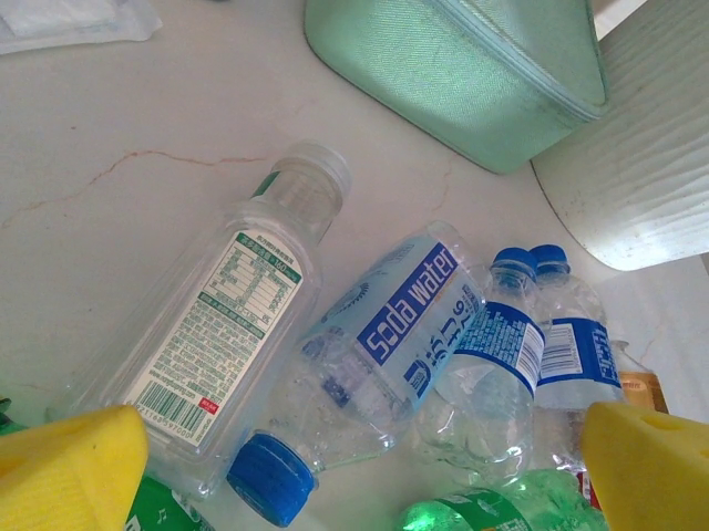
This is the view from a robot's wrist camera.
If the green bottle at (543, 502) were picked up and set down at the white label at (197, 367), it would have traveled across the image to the left.
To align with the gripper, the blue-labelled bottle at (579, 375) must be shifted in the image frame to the left.
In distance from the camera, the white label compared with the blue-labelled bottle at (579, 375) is closer.
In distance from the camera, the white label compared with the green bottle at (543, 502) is closer.
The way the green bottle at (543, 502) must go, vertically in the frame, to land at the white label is up.
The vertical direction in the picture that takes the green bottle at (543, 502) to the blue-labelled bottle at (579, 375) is up.
